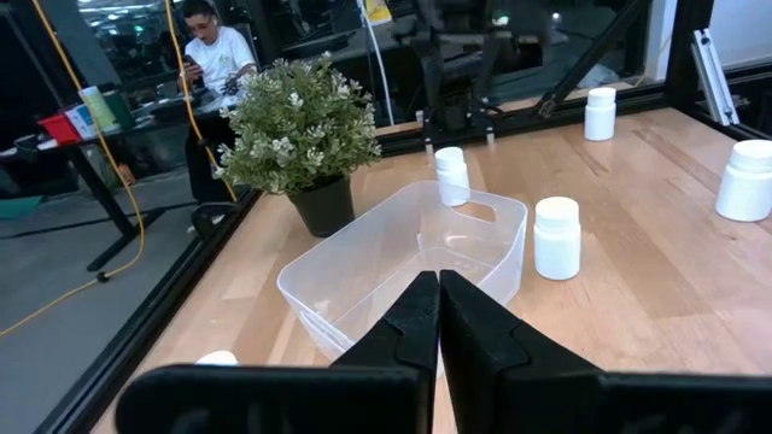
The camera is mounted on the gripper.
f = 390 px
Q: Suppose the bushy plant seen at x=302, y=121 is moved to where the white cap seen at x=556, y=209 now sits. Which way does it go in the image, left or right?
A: Right
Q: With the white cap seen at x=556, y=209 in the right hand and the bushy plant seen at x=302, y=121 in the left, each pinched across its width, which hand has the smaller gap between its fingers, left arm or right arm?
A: Right arm
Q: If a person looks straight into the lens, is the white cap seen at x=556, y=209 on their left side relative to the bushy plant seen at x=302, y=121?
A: Yes
